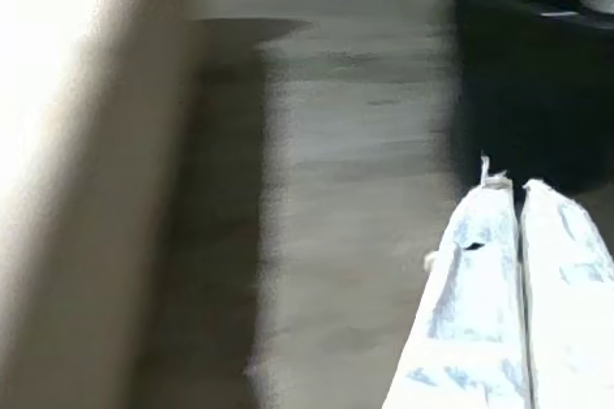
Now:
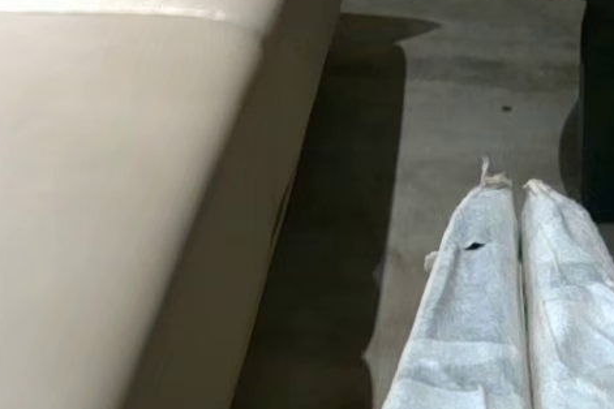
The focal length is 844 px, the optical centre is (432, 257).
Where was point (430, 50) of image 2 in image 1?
[295, 49]
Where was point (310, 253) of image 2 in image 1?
[193, 267]
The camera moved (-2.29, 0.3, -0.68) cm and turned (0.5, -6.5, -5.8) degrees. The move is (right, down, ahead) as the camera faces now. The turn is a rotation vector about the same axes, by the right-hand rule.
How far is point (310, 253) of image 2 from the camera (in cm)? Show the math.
Match in image 1: (193, 267)
Lens distortion: small
Corrected for the turn = (193, 267) rotated by (-0.5, 6.5, 5.8) degrees = (293, 255)
Parallax in x = 293 − 310 = -17 px
Pixels from centre = 293 − 432 = -139 px
Depth = (focal length × move right − pixels from centre × move ahead) ÷ parallax = (844 × (-2.29) − (-139) × (-0.68)) ÷ (-17) = (-1932.76 − 94.52) ÷ (-17) = -2027.28 ÷ (-17) = 119.3 cm
